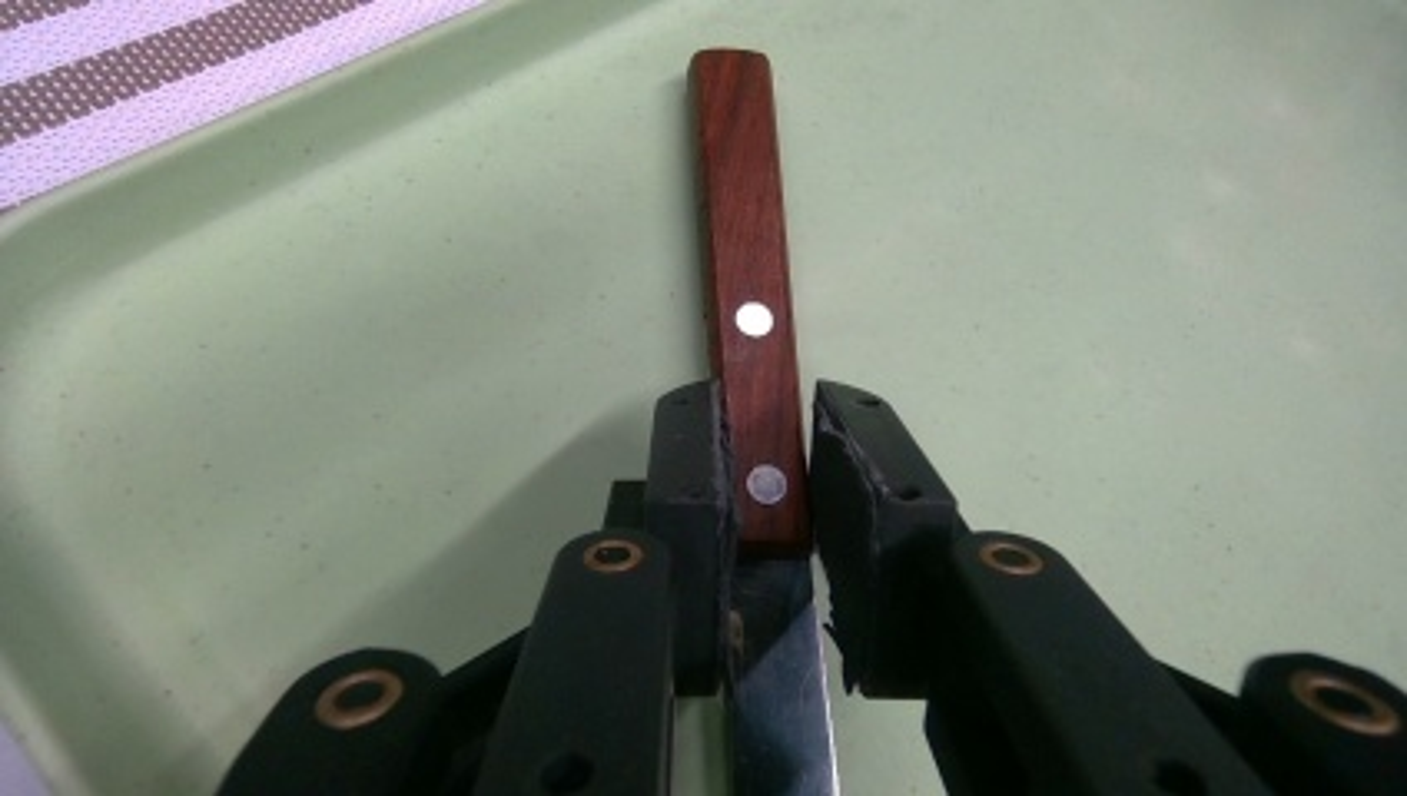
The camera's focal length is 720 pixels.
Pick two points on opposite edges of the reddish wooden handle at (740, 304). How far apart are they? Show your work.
Real span ~ 1.2 cm
Edges: (708, 307), (787, 300)
Span in pixels = sqrt((787 - 708)**2 + (307 - 300)**2) = 79 px
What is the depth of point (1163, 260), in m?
0.161
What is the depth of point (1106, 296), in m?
0.152
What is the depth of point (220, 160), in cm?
11.1
